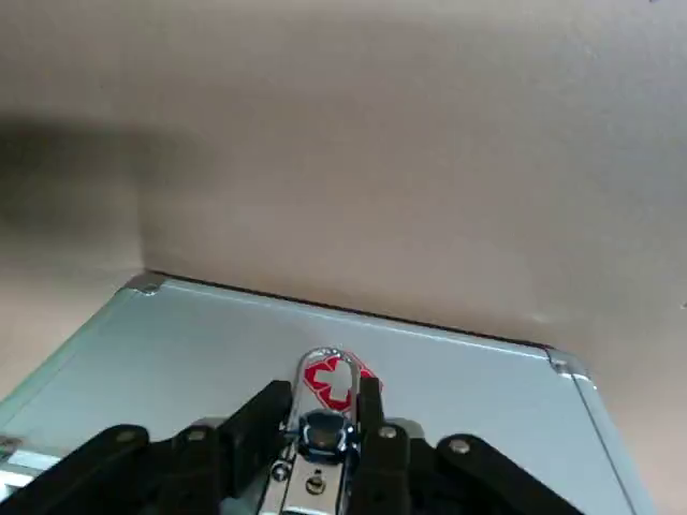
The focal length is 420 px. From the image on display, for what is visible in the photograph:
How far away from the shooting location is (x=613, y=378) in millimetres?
225

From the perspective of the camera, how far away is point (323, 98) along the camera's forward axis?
0.175 metres

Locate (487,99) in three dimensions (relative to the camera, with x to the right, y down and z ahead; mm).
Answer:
(57, -66, 166)

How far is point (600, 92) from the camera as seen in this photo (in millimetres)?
159

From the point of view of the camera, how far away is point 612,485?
0.497 feet

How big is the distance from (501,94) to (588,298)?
10.9 centimetres

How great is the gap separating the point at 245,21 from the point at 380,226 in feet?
0.340

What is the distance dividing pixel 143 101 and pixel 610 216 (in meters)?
0.215

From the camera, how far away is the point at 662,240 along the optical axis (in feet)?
0.604

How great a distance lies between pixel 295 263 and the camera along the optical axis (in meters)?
0.217

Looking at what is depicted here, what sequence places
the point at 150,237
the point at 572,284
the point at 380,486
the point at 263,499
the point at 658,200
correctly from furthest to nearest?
the point at 150,237
the point at 572,284
the point at 658,200
the point at 263,499
the point at 380,486

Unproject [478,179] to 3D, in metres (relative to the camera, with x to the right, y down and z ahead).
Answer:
(0.058, -0.037, 0.183)

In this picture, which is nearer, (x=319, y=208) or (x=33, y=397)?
(x=33, y=397)

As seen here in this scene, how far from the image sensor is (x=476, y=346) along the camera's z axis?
21.1cm

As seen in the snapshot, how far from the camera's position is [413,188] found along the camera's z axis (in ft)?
0.620

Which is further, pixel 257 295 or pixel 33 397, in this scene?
pixel 257 295

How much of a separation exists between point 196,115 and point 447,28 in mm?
112
